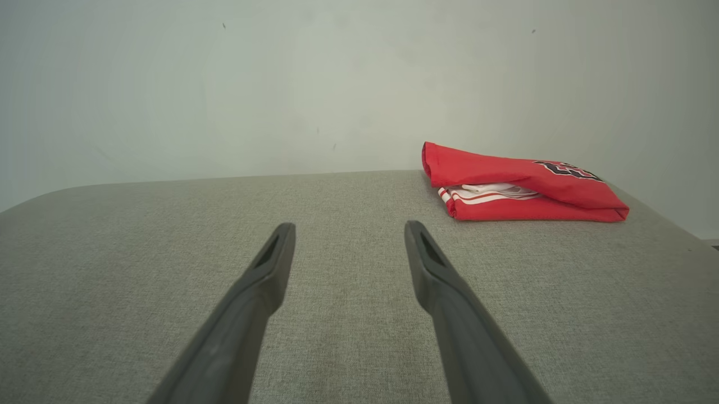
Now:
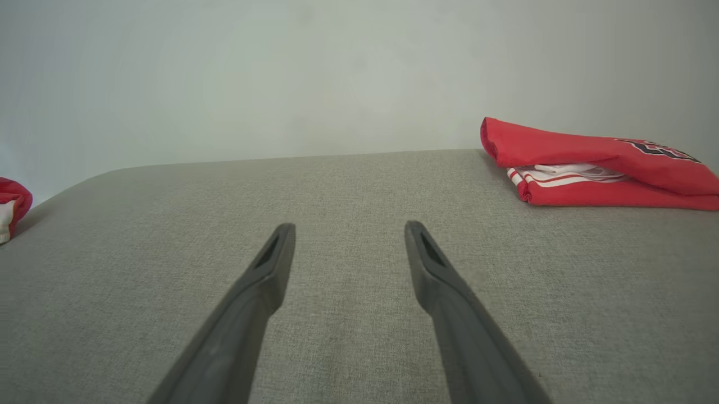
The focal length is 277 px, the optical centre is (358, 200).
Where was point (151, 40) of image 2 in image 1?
[107, 59]
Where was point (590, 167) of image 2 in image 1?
[509, 186]
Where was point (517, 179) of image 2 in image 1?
[446, 197]
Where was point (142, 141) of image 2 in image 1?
[94, 159]
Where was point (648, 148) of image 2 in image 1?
[558, 169]
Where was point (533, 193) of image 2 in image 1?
[458, 209]
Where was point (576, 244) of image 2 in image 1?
[491, 254]
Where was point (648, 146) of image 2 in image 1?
[559, 167]
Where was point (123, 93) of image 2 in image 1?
[75, 110]
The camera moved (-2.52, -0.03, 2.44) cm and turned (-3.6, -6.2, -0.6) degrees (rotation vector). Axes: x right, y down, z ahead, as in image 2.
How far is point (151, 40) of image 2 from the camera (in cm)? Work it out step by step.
Same point in image 1: (107, 59)
Lens distortion: too large to triangulate
Depth by eye ≈ 54.0 cm
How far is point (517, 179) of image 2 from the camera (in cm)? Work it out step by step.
Same point in image 1: (446, 197)
Lens distortion: small
Corrected for the turn = (446, 197) rotated by (3.6, 6.2, 0.6) degrees = (481, 180)
Parallax in x = 481 - 517 = -36 px
Pixels from centre = 481 - 358 = 123 px
Depth = (focal length · move right - pixels from centre · move ahead) / parallax = (277 · (-2.52) - 123 · 2.44) / (-36) = (-698.04 - 300.12) / (-36) = -998.16 / (-36) = 27.7 cm
